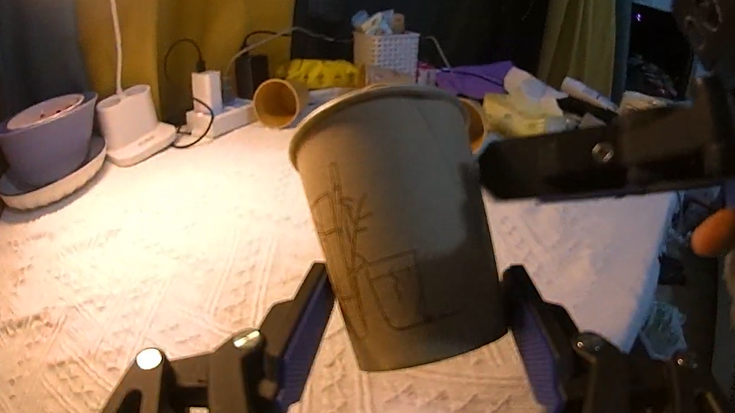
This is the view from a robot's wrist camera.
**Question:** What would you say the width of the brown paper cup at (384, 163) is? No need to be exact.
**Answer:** about 52 millimetres

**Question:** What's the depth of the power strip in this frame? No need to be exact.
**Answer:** about 450 millimetres

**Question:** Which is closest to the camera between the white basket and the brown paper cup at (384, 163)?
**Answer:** the brown paper cup

